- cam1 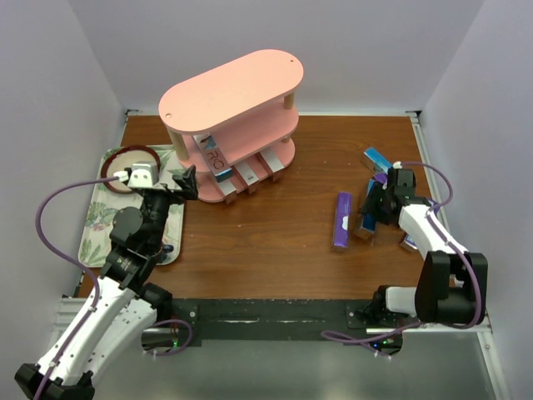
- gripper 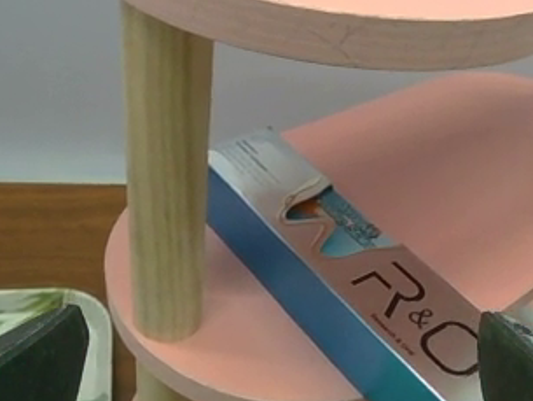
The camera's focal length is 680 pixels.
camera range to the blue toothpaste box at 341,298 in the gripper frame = 27 centimeters.
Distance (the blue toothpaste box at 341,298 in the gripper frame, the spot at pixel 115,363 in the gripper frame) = 29 centimeters.
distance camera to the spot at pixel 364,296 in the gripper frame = 27 centimeters.
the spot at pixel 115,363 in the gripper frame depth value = 51 centimeters.
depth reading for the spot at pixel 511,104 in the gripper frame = 49 centimeters.
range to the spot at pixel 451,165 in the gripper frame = 42 centimeters.
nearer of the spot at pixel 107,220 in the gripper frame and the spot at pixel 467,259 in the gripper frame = The spot at pixel 467,259 in the gripper frame.
